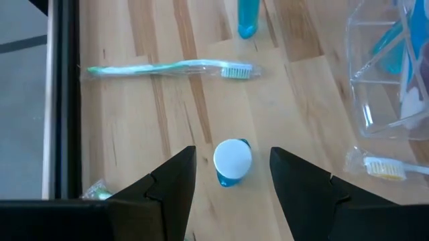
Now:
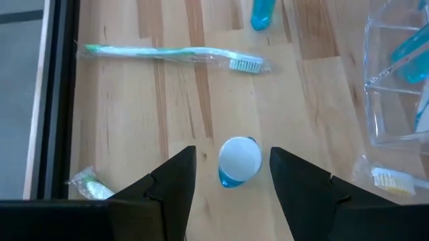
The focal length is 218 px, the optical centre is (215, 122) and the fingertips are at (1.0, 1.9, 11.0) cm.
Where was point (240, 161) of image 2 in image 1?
[233, 161]
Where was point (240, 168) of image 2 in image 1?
[235, 167]
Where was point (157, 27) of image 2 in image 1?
[151, 44]
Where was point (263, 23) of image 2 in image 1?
[250, 31]
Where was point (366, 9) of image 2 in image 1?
[345, 9]
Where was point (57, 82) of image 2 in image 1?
[64, 103]
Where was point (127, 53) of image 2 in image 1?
[125, 72]
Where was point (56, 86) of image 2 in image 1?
[64, 108]
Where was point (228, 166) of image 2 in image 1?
[223, 166]
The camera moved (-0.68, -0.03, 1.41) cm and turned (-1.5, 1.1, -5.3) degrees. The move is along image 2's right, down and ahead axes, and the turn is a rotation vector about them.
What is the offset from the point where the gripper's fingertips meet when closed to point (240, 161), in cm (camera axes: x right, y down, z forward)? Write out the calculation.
Match in image 1: (233, 161)
Lens distortion: small
Corrected for the turn = (233, 161) rotated by (1.5, -1.1, 5.3) degrees = (225, 156)
Disparity in x = 225 − 240 = -15 px
Pixels from centre = 225 − 215 = 10 px
Depth = (focal length × move right − pixels from centre × move ahead) / disparity = (218 × (-0.68) − 10 × 1.41) / (-15) = (-148.24 − 14.1) / (-15) = -162.34 / (-15) = 10.8 cm
Right of the camera = (x − centre x) × depth / focal length = (240 − 215) × 10.8 / 218 = 1.2 cm
Down from the camera = (y − centre y) × depth / focal length = (161 − 122) × 10.8 / 218 = 1.9 cm
Offset = (right, down, depth) − fingertips = (1.2, 1.9, 10.8) − (1.0, 1.9, 11.0) = (0.2, 0.0, -0.2) cm
Between the fingers? yes
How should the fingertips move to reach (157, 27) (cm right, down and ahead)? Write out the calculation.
Match in image 1: (151, 44)
Lens distortion: small
Corrected for the turn = (151, 44) rotated by (1.5, -1.1, 5.3) degrees = (154, 31)
Disparity in y = 31 − 27 = 4 px, too small to triangulate
Estimated depth ≈ 23.7 cm
Right of the camera ≈ -6.4 cm
Down from the camera ≈ -10.5 cm
Offset = (right, down, depth) − fingertips = (-6.4, -10.5, 23.7) − (1.0, 1.9, 11.0) = (-7.4, -12.4, 12.7) cm
Between the fingers? no
